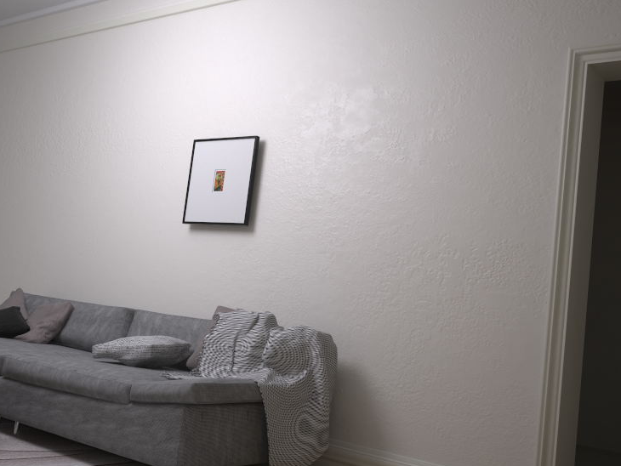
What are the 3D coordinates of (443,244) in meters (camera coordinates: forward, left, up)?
(3.91, -0.69, -0.06)

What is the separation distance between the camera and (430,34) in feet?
13.7

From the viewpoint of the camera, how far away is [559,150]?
3608mm

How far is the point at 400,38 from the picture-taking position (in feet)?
14.1

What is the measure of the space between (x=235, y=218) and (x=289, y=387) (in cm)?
140

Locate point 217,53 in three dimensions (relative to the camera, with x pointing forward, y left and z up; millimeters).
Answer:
(5208, 643, 1236)

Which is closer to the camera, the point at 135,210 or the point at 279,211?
the point at 279,211

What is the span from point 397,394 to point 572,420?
874 millimetres

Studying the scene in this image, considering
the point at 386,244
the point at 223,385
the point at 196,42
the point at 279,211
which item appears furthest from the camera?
the point at 196,42

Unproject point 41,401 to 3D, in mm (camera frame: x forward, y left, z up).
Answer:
(3879, 1379, -865)

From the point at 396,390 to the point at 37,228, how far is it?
3.63 m

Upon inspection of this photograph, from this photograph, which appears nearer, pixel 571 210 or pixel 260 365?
pixel 571 210

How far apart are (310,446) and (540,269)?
1.41m

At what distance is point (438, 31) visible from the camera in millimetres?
4133

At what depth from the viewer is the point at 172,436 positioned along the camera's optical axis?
3.27 m

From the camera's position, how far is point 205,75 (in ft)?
17.2

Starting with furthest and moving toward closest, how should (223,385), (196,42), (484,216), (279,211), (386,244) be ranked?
(196,42), (279,211), (386,244), (484,216), (223,385)

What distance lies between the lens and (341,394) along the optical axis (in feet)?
13.6

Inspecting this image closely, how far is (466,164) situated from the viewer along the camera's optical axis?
390 centimetres

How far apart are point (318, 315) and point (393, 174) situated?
91 cm

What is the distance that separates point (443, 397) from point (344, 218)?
1.17m

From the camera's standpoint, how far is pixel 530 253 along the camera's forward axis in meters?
3.62

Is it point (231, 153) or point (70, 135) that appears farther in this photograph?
point (70, 135)
